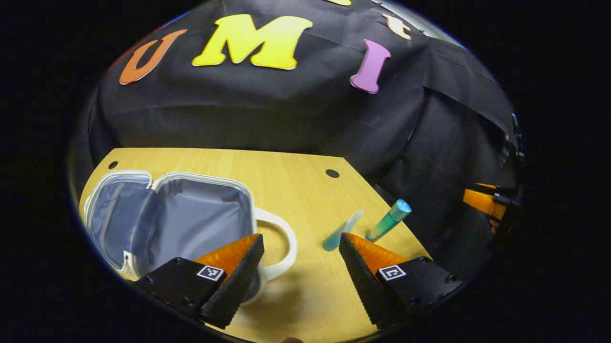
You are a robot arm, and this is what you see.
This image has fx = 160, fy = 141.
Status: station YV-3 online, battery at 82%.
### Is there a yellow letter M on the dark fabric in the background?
Yes, there is.

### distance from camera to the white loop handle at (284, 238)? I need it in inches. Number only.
10.1

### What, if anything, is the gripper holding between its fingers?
The gripper does not appear to be holding anything, as its fingers are apart with bare tabletop between them.

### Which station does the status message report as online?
The status message reports that station YV-3 is online.

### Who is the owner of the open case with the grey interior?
The photo does not show who owns the case.

